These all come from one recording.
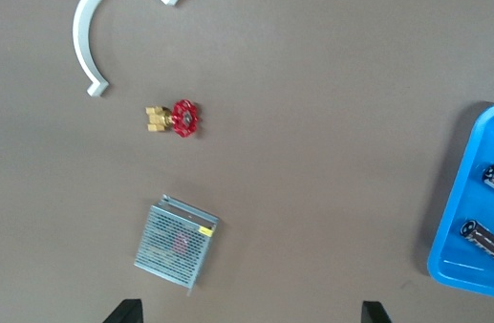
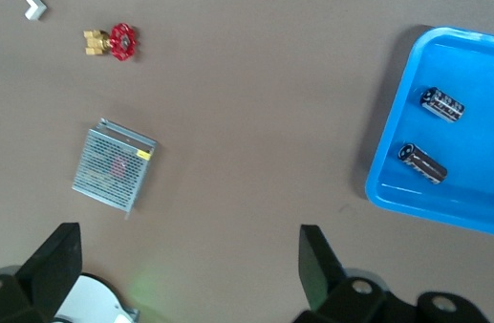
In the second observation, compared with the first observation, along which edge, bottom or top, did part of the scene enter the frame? bottom
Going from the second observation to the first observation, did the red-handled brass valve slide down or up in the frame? down
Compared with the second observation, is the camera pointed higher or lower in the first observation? higher
